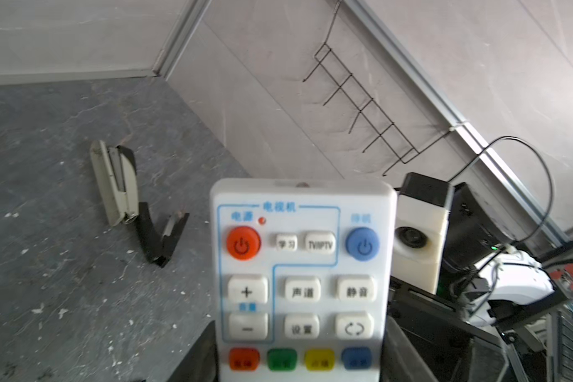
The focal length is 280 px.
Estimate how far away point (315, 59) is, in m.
0.70
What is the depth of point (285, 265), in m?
0.08
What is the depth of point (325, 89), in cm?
71.6
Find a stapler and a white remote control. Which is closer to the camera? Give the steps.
Stapler: pixel (111, 159), depth ≈ 49.1 cm
White remote control: pixel (302, 239), depth ≈ 7.5 cm
Comparison: 7.5 < 49.1
Answer: white remote control
